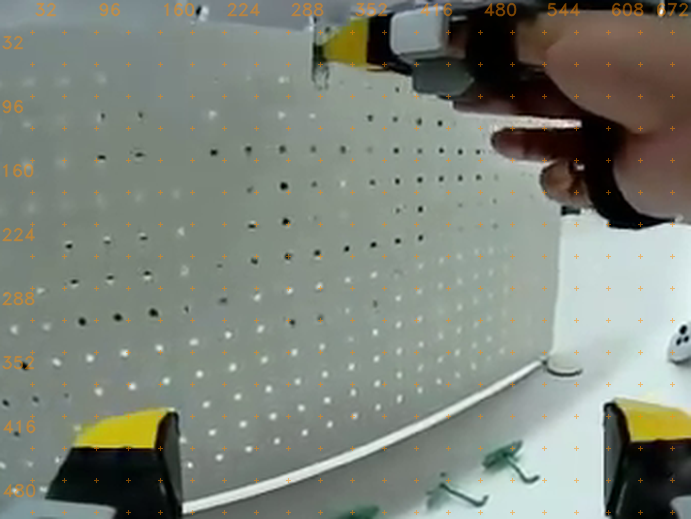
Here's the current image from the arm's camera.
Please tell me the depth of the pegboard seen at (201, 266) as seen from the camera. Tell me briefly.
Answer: Looks like 285 millimeters.
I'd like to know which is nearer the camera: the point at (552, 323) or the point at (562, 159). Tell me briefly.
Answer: The point at (562, 159) is nearer the lens.
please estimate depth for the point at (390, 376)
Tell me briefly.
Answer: Its depth is about 390 millimeters.
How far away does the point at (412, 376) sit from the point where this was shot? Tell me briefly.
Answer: I'd estimate 405 millimeters.
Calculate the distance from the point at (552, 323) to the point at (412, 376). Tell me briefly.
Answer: 251 millimeters or so.
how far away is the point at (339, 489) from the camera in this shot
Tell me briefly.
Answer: Depth: 339 millimeters.
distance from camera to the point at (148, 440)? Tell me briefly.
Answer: It's roughly 91 millimeters from the lens.
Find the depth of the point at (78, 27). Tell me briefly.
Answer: Roughly 207 millimeters from the viewpoint.
